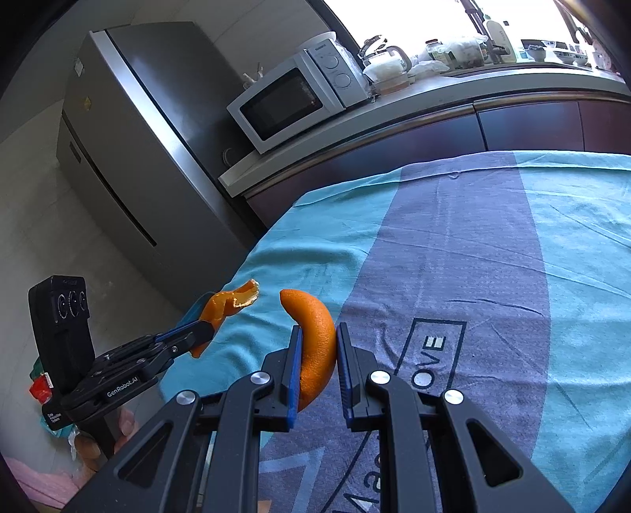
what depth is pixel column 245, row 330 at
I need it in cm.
Depth: 25.9 centimeters.
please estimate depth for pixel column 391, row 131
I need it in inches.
Around 18.6 inches.
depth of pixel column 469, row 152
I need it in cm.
I'd say 44.2 centimeters.
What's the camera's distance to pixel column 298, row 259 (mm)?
Roughly 306 millimeters.
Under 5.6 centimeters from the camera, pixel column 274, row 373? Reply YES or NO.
NO
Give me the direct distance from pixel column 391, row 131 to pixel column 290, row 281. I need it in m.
I get 0.436 meters.
